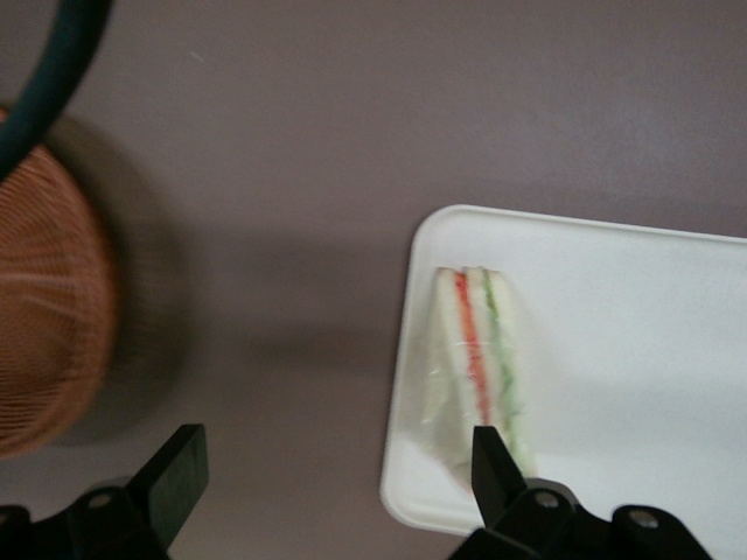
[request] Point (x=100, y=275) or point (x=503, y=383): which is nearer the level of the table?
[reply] Point (x=503, y=383)
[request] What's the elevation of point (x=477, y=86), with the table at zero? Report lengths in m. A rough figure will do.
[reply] About 0.00 m
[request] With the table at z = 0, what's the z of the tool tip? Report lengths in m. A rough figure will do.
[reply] About 0.19 m
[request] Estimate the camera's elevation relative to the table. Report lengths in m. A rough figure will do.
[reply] About 0.34 m
